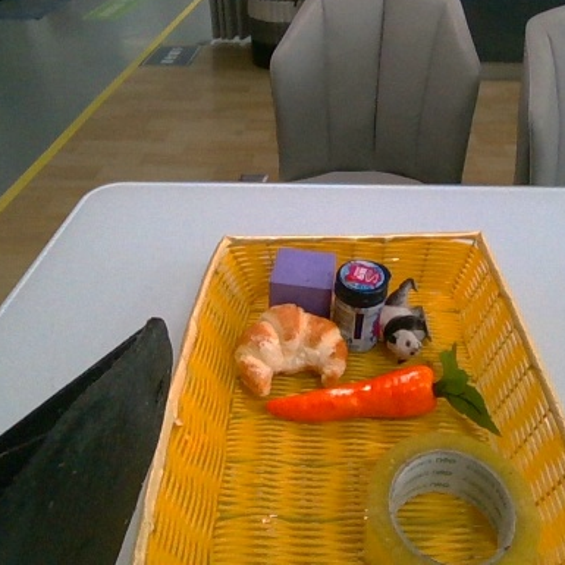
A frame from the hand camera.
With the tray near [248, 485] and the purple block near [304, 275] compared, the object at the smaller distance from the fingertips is the tray.
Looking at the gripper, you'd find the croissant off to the left in this shot.
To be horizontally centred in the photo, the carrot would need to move left.
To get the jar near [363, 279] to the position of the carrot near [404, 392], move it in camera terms 1 inch to the right, 3 inches down and 2 inches back.
